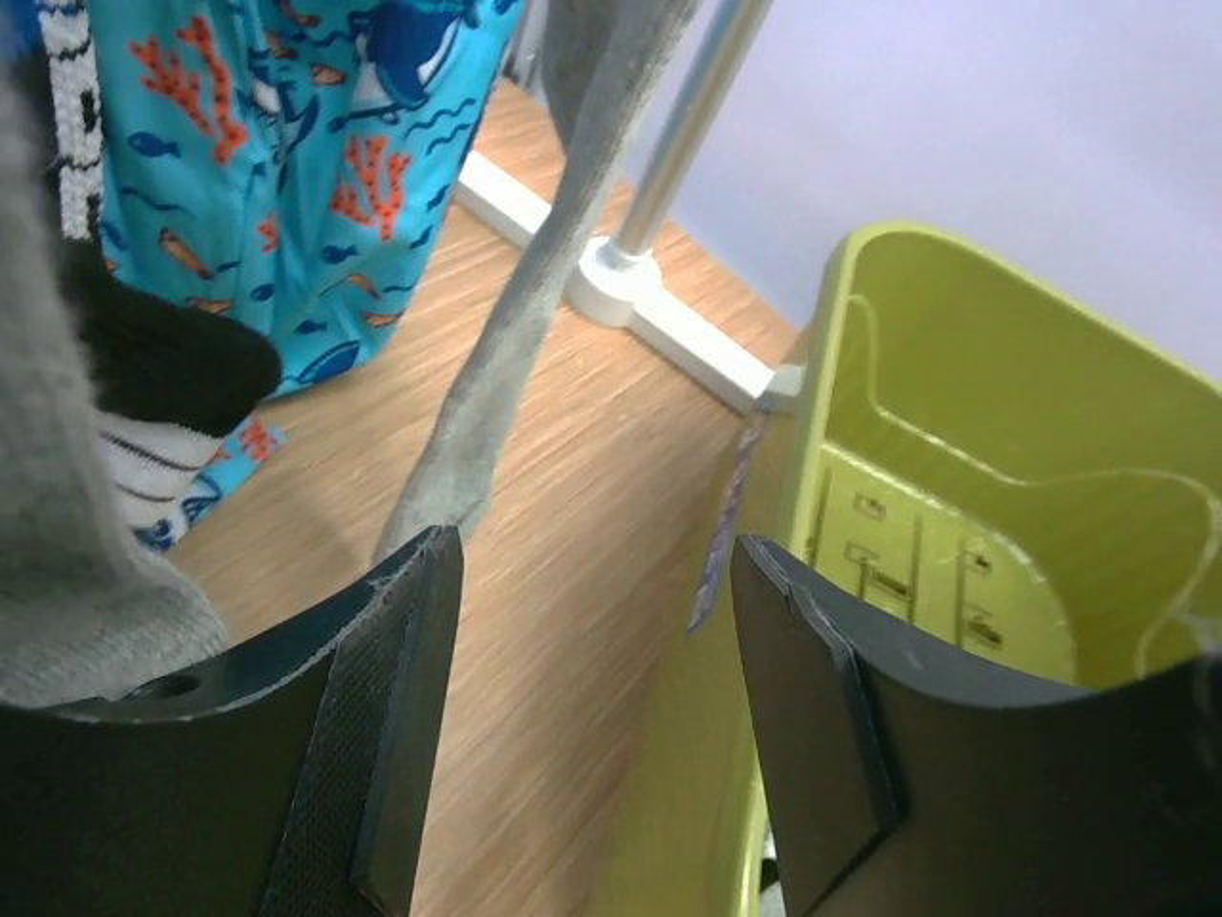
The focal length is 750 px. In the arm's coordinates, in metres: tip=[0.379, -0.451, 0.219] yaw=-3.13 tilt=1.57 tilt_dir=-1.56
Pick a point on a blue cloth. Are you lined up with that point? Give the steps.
Blue cloth: at (287, 142)
Spot straight below the gripper: (431, 812)
Offset right in the picture ≈ -0.107 m
Offset up in the picture ≈ 0.196 m
Picture right, in the arm's axes = (cos(yaw), sin(yaw)) = (cos(-3.13), sin(-3.13)) = (-1.000, -0.012)
Picture up, in the arm's axes = (-sin(yaw), cos(yaw)) = (0.012, -1.000)
Move = offset right × picture right + offset up × picture up = -0.107 × (-1.000, -0.012) + 0.196 × (0.012, -1.000) = (0.109, -0.195) m
Goal = tip + move = (0.379, -0.451) + (0.109, -0.195) = (0.488, -0.646) m
Distance to move = √(0.109² + (-0.195)²) = 0.223 m
Lined up (within 0.02 m)? 0.223 ≥ 0.02, so no
